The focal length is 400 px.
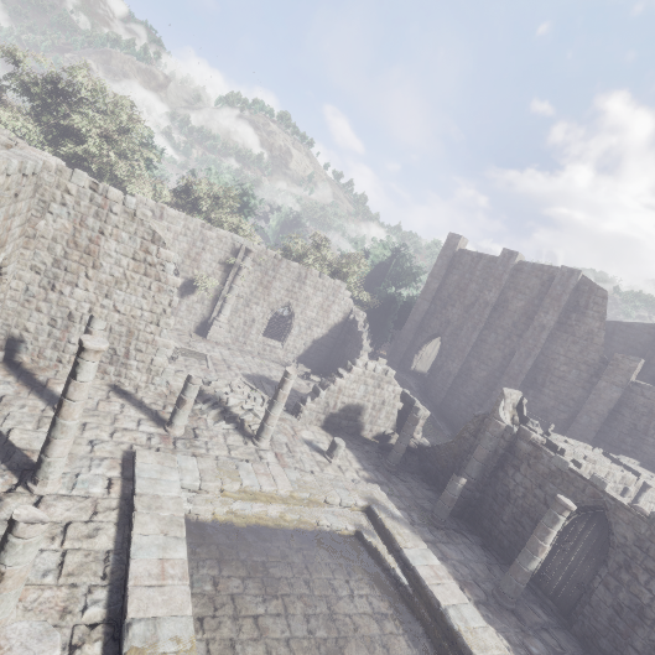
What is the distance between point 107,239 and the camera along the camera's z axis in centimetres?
1362

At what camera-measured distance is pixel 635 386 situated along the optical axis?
23955 mm

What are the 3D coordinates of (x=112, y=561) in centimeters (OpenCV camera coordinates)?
(-463, 502, 827)

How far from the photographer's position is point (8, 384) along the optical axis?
40.1 feet

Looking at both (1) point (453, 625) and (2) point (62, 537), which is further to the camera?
(1) point (453, 625)

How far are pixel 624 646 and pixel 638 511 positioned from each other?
394cm

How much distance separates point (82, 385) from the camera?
874 centimetres

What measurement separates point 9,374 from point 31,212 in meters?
5.39

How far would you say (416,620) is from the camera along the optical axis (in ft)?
36.1

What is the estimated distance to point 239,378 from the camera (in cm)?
2159

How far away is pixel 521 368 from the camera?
2790 cm

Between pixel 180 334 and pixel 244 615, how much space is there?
17985 millimetres

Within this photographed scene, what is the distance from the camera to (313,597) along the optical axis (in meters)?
10.2

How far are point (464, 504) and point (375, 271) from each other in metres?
31.5

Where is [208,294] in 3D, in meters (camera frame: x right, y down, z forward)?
(-7.71, -2.14, 25.26)

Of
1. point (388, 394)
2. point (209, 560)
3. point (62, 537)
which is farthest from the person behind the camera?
point (388, 394)

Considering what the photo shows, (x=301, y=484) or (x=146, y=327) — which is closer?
(x=301, y=484)

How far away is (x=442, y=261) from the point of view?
33.7m

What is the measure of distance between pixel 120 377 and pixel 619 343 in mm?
35893

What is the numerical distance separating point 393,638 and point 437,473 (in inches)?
406

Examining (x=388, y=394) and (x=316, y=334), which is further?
(x=316, y=334)

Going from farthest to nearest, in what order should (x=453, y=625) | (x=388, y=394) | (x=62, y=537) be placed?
(x=388, y=394), (x=453, y=625), (x=62, y=537)

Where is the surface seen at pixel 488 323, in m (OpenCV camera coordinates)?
(12.05, -0.26, 30.43)
